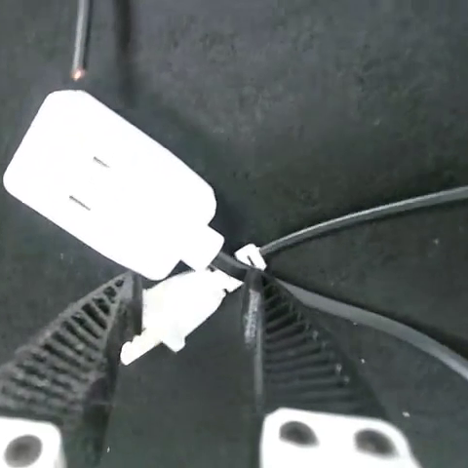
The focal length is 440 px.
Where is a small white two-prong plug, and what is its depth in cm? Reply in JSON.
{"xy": [170, 312], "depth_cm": 12.8}
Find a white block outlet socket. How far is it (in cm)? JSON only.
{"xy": [111, 200], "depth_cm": 11.3}
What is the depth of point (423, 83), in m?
0.105
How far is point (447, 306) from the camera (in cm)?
12.3
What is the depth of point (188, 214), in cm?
11.4
